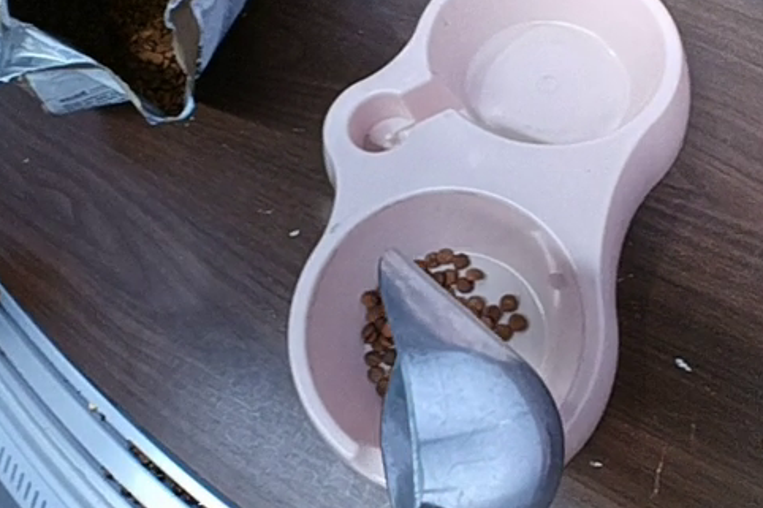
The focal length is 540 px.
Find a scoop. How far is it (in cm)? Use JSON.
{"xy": [472, 428], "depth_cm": 9.8}
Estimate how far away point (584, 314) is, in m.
0.208
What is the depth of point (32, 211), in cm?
38.1
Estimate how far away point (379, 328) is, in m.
0.274
